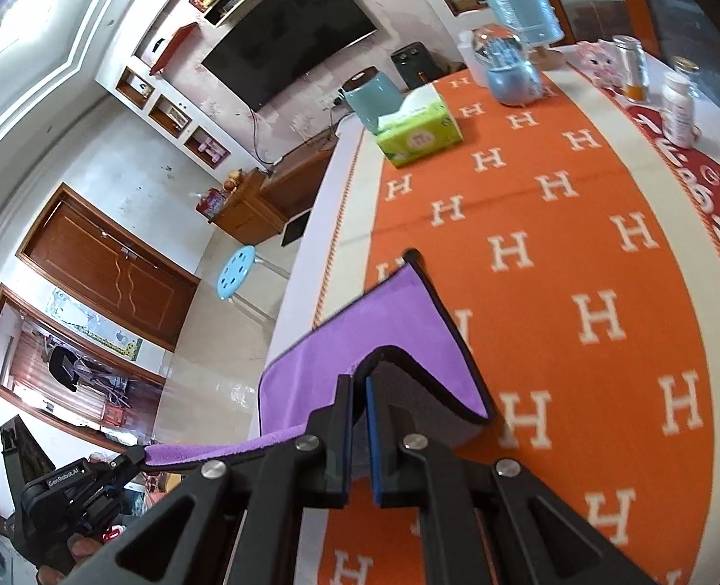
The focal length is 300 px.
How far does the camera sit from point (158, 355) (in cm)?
262.8

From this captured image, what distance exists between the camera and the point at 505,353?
24.7 cm

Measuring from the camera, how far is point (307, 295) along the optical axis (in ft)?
1.514

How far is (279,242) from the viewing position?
7.701 ft

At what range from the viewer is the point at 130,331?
2.404m

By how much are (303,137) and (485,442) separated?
96.25 inches

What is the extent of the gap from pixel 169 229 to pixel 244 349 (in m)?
2.160

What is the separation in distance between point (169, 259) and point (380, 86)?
3.253m

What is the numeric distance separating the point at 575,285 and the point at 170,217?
382.2 cm

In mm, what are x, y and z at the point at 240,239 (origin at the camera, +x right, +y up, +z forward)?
(-1078, 487, 2552)

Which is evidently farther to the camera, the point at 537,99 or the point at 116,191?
the point at 116,191

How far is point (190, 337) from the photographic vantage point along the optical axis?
2.621 m

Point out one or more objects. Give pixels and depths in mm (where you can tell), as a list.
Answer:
- blue glass jar (508, 71)
- towel (357, 339): 350 mm
- green tissue box (419, 130): 431 mm
- teal canister (372, 95): 533 mm

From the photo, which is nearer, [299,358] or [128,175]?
[299,358]

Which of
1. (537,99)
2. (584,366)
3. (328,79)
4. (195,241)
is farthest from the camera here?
(195,241)

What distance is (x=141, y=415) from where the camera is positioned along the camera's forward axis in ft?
9.382

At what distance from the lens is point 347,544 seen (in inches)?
8.82

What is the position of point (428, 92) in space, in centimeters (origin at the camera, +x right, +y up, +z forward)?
(12.0, 34.9, 43.2)
